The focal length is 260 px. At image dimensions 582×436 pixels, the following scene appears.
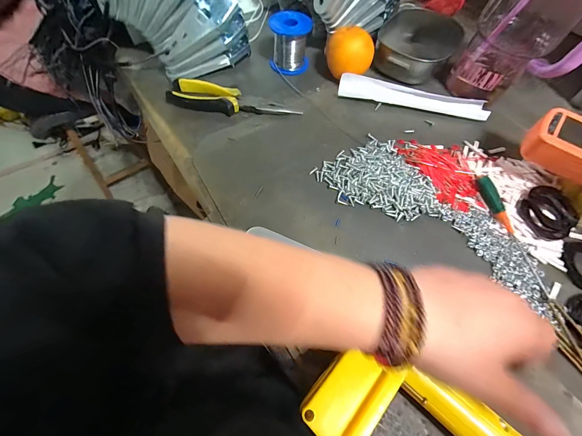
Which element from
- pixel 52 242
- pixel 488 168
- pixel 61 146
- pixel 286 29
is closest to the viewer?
pixel 52 242

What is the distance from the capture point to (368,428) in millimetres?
175

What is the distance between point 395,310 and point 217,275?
102mm

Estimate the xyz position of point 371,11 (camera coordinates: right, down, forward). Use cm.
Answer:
(13.0, -33.7, 42.1)

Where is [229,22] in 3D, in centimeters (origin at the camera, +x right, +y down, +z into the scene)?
(-9.1, -28.9, 38.3)

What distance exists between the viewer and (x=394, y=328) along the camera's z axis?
0.458ft

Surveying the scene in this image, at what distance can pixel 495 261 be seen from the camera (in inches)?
11.41

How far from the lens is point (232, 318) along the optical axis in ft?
0.486

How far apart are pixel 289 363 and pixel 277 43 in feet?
1.477

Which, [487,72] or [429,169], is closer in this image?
[429,169]

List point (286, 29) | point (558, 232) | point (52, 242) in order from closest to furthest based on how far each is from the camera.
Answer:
point (52, 242)
point (558, 232)
point (286, 29)

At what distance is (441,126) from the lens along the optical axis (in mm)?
386

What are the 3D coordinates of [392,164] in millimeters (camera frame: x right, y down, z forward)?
(132, -70, 336)

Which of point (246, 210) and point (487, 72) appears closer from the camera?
point (246, 210)

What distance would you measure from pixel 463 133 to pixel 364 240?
0.243 m

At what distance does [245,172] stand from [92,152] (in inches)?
55.58

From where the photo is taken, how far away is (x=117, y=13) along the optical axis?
0.369 meters

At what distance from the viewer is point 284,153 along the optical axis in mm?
350

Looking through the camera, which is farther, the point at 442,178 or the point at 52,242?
the point at 442,178

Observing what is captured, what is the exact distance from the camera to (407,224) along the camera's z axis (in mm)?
307

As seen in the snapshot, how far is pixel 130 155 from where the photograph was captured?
1.323 metres

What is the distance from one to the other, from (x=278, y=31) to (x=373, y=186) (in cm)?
28.4

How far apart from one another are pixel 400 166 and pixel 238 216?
216 millimetres
